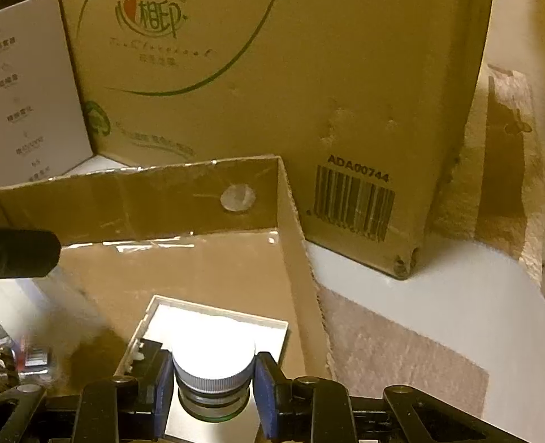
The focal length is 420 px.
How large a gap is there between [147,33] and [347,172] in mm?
171

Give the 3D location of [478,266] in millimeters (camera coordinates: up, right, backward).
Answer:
(-31, 161, -300)

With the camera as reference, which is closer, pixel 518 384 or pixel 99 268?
pixel 518 384

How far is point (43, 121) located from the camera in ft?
1.10

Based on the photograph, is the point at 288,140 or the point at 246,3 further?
the point at 288,140

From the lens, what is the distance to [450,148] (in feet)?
0.80

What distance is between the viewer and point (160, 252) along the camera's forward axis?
0.978ft

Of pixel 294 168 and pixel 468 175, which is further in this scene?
pixel 468 175

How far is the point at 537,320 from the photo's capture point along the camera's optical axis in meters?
0.28

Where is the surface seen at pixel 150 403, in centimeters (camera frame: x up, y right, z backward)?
(-4.3, -2.8, -9.0)

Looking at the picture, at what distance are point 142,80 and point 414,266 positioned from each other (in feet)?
0.81

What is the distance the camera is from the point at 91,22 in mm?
298

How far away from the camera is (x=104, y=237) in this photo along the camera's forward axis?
0.30 metres

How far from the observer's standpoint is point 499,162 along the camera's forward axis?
0.41 metres

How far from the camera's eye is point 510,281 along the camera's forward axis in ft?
0.95

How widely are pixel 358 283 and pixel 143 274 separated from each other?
0.15m

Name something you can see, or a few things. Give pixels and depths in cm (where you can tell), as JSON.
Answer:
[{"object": "grey-white open box", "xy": [11, 90], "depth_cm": 29.6}, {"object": "white ribbed cap", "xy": [213, 367], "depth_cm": 12.2}, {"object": "large brown tissue carton", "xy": [271, 39], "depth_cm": 23.2}, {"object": "flat white box", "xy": [215, 322]}, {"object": "shallow cardboard tray", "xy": [299, 259]}]
